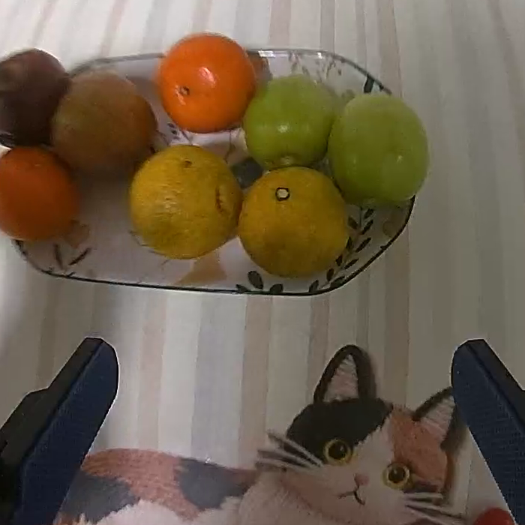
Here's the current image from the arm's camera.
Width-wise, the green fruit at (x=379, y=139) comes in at 52 millimeters.
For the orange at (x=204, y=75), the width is 60 millimeters.
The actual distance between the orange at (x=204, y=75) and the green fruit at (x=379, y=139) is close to 108 millimeters.
